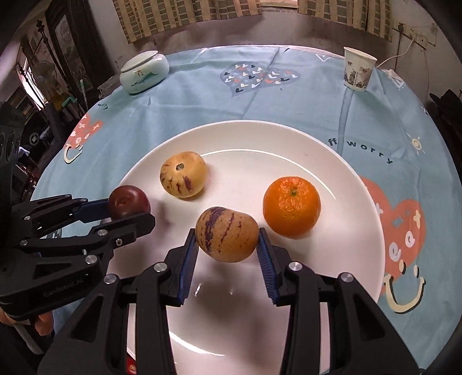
1. Does the pale striped fruit at pixel [183, 174] measure less than 0.019 metres in width?
A) No
B) Yes
A
2. The pale striped fruit at pixel [183, 174] doesn't move. Which way, right or left, does the orange at pixel [292, 207] need to travel in the image to reach it?
A) right
B) left
B
